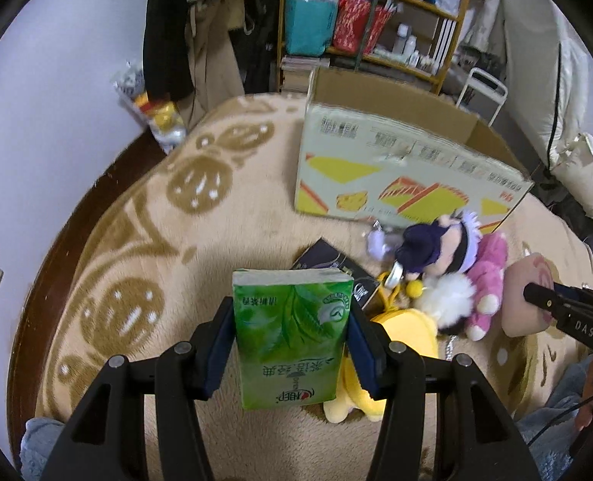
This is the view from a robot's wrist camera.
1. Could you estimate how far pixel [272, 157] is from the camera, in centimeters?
29.2 cm
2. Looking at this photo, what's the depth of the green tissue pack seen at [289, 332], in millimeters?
94 mm
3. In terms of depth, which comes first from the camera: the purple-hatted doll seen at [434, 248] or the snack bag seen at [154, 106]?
the purple-hatted doll
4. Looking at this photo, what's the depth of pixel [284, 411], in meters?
0.147 m
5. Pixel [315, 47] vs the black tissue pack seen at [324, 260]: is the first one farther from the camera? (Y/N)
Y
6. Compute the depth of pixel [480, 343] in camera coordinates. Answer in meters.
0.178 m
